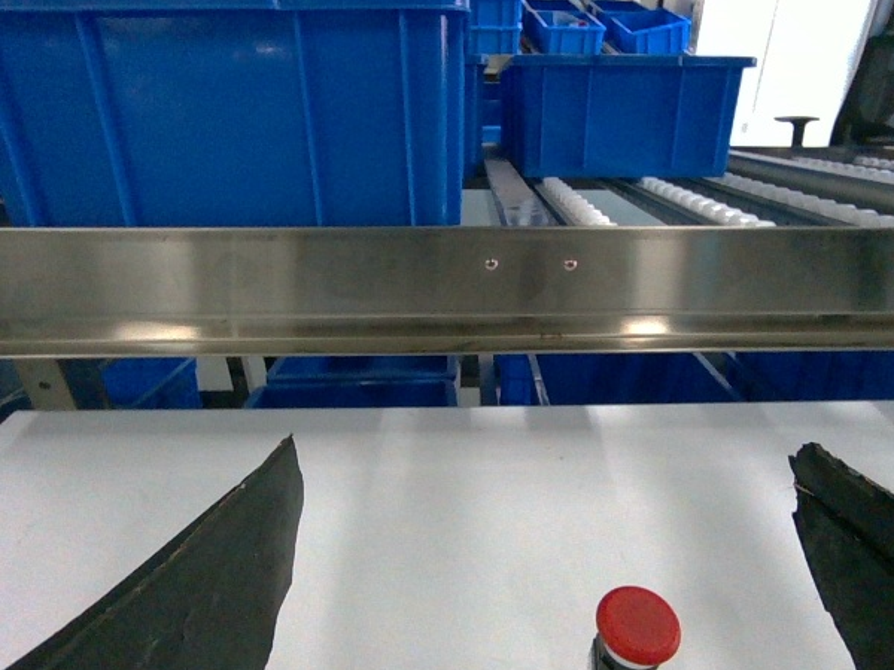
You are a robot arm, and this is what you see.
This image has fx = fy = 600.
[INFO] end effector lateral offset to the large blue tub seen at column 237, row 101 (centimeters): left: 17
[INFO] the large blue tub seen at column 237, row 101 depth estimate (centimeters): 39
